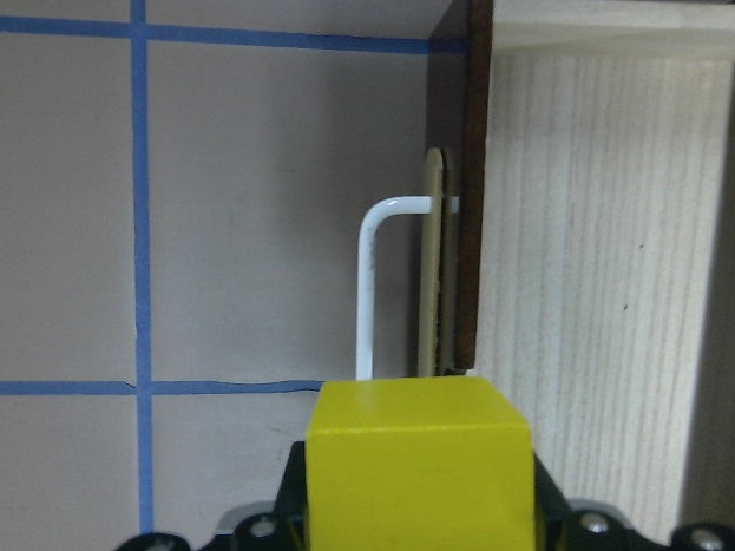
Guess how far the surface at (637, 464) is from the lens.
A) 63.9 centimeters B) 29.6 centimeters
=> B) 29.6 centimeters
Say how far the surface at (454, 470) is from the surface at (661, 71).
A) 14.1 centimeters B) 23.6 centimeters
=> B) 23.6 centimeters
From the camera, how far is the surface at (111, 522)?
A) 56.1 centimeters B) 39.7 centimeters
=> B) 39.7 centimeters
What depth would a depth sensor at the camera report for the surface at (454, 470)?
A) 33.4 centimeters B) 12.4 centimeters C) 20.3 centimeters
=> B) 12.4 centimeters
